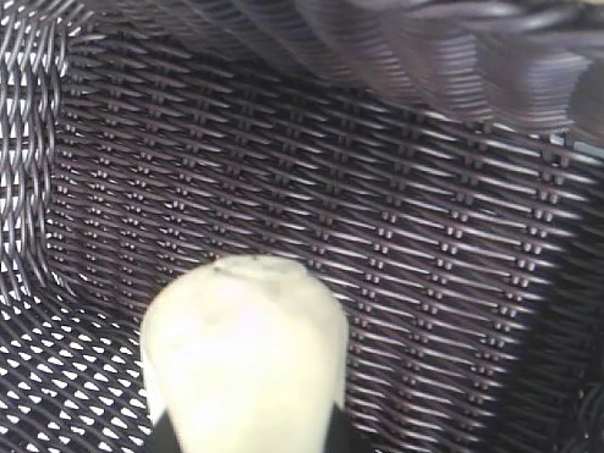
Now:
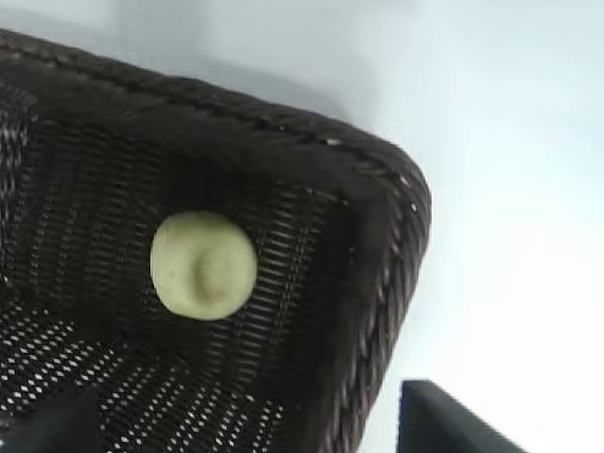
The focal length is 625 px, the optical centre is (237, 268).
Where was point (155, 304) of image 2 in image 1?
hidden
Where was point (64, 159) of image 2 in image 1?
[123, 96]
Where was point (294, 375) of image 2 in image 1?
[507, 451]
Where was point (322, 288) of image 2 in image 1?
[567, 313]
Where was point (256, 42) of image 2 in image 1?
out of view
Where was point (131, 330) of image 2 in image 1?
hidden
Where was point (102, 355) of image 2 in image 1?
hidden
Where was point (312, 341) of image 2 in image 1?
[543, 400]
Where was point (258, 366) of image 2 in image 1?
[445, 432]
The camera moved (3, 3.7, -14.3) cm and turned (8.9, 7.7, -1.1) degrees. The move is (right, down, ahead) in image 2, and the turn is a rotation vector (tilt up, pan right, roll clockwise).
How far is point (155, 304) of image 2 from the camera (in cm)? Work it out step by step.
Same point in image 1: hidden, so can't triangulate
Estimated depth: about 38.2 cm
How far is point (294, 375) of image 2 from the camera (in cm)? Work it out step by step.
Same point in image 1: (507, 451)
Lens distortion: small
Without the rotation = (507, 451) rotated by (-8.9, -7.7, 1.1) degrees = (420, 555)
Disparity in y = 555 - 375 = 180 px
Pixels from centre = 555 - 268 = 287 px
Depth = (focal length * move down - pixels from centre * move ahead) / disparity = (625 * 3.7 - 287 * (-14.3)) / 180 = (2312.5 - (-4104.1)) / 180 = 6416.6 / 180 = 35.6 cm
